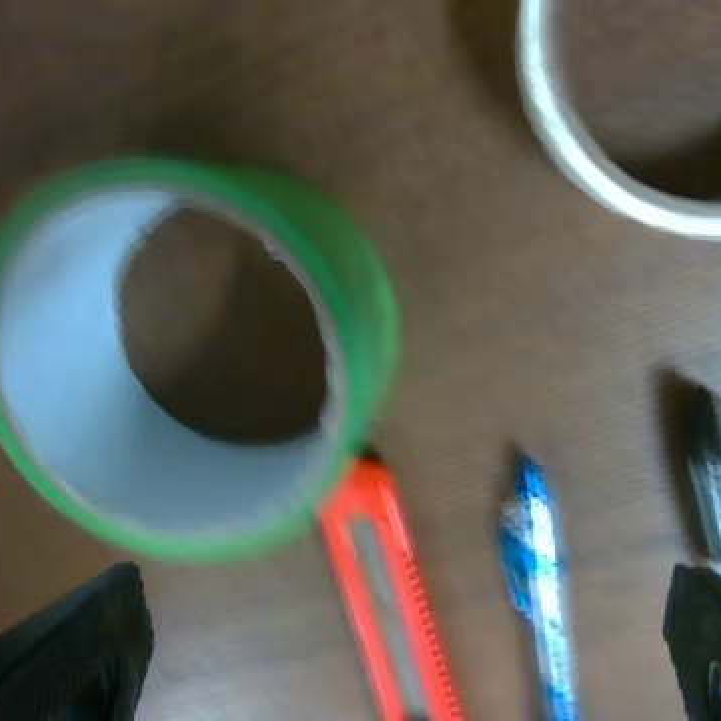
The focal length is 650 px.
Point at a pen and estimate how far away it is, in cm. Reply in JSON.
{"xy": [527, 513], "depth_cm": 19.1}
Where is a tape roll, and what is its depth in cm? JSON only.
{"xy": [189, 497], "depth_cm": 16.3}
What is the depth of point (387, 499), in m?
0.194
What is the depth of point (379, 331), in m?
0.182
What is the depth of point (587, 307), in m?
0.177
